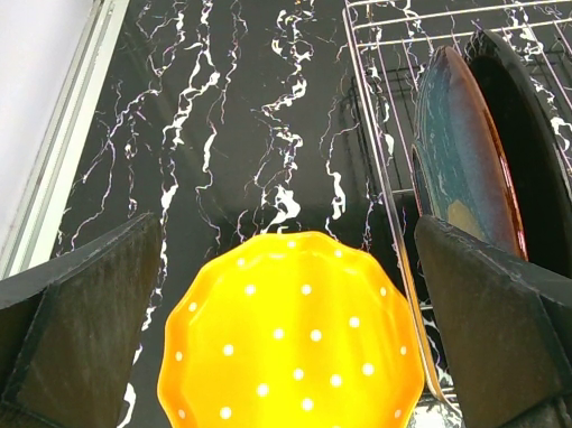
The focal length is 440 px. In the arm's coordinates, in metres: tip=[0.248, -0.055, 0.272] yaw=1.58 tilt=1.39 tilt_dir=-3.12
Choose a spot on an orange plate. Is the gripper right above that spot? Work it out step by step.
Orange plate: pixel (289, 335)
Spot straight below the gripper: (314, 337)
Offset right in the image ≈ -0.019 m
Offset up in the image ≈ 0.002 m
Image right, in the arm's axes = (cos(yaw), sin(yaw)) = (cos(1.58), sin(1.58)) = (-0.009, 1.000)
Image up, in the arm's axes = (-sin(yaw), cos(yaw)) = (-1.000, -0.009)
Move = offset right × image right + offset up × image up = -0.019 × (-0.009, 1.000) + 0.002 × (-1.000, -0.009) = (-0.002, -0.019) m
Target = tip + move = (0.248, -0.055) + (-0.002, -0.019) = (0.246, -0.074) m
Length of the move = √((-0.002)² + (-0.019)²) = 0.019 m
Lined up (within 0.02 m)? 0.019 < 0.02, so yes
